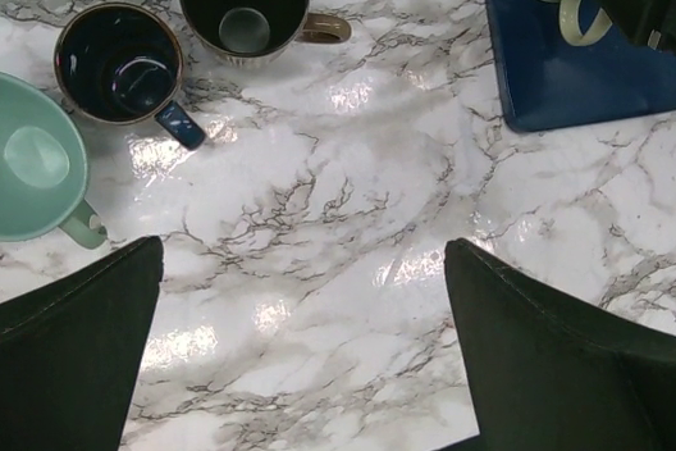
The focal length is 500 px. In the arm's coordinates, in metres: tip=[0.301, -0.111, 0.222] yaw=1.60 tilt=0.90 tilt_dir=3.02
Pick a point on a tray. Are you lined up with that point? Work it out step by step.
Tray: pixel (603, 77)
Going straight down, the gripper lands at: (262, 216)
Offset right in the image ≈ 0.265 m
Offset up in the image ≈ 0.104 m
Image right, in the arm's axes = (cos(yaw), sin(yaw)) = (cos(1.60), sin(1.60)) = (-0.029, 1.000)
Image up, in the arm's axes = (-sin(yaw), cos(yaw)) = (-1.000, -0.029)
Move = offset right * image right + offset up * image up = 0.265 * (-0.029, 1.000) + 0.104 * (-1.000, -0.029) = (-0.112, 0.262) m
New position = tip + move = (0.301, -0.111) + (-0.112, 0.262) = (0.189, 0.151) m
Length of the move = sqrt((-0.112)^2 + 0.262^2) = 0.285 m
Lined up (within 0.02 m)? 0.285 >= 0.02, so no
